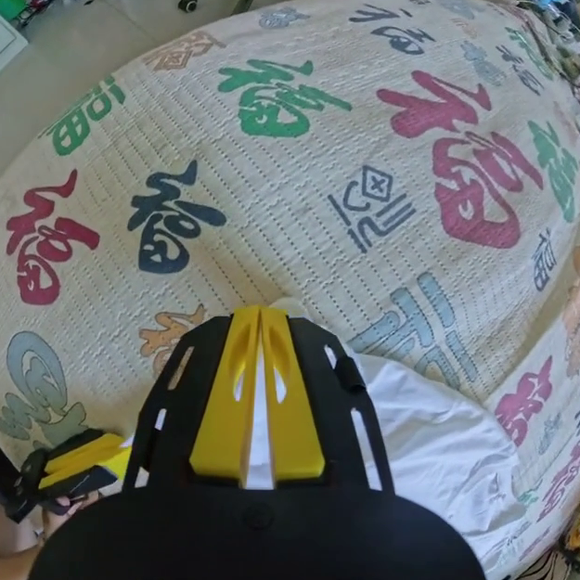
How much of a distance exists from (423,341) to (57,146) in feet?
1.415

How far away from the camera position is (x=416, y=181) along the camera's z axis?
0.753 ft

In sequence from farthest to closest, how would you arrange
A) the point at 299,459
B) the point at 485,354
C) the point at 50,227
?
1. the point at 485,354
2. the point at 50,227
3. the point at 299,459

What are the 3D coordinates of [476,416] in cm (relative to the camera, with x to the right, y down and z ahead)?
(20.5, 12.8, 22.1)

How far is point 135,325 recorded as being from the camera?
20.3cm

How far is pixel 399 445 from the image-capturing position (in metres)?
0.217

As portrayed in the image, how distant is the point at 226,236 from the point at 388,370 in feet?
0.588

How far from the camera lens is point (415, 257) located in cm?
22.7

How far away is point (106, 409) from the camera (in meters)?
0.200

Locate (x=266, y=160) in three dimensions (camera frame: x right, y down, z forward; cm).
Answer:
(-1.8, -11.3, 21.2)

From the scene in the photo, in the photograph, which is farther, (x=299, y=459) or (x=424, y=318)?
(x=424, y=318)

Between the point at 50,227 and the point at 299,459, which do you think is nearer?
the point at 299,459

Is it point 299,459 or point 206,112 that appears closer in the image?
point 299,459

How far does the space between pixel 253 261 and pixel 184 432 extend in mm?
165

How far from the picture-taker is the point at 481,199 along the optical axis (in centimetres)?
24.1

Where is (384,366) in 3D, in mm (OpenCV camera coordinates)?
(83, 64, 214)

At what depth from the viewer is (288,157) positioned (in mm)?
214

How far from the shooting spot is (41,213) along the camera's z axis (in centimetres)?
18.7

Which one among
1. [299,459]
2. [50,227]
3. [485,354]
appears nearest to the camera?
[299,459]

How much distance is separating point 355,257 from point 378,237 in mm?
29

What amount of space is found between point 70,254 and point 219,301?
158 millimetres

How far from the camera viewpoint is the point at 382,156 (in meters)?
0.225

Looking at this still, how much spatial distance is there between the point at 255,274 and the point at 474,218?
0.236 m
